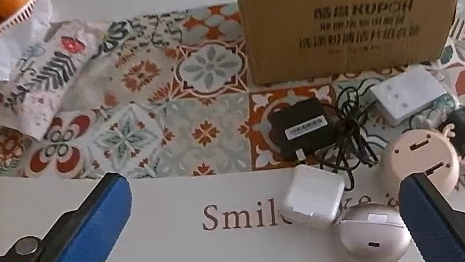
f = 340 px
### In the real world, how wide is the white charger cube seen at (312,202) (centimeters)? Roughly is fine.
Best guess: 4 centimeters.

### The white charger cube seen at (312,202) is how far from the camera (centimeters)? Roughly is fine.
Depth: 25 centimeters.

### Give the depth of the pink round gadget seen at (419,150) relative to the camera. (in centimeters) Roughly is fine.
Somewhere near 26 centimeters.

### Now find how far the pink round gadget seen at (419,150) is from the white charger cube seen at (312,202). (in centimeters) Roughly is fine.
Around 10 centimeters.

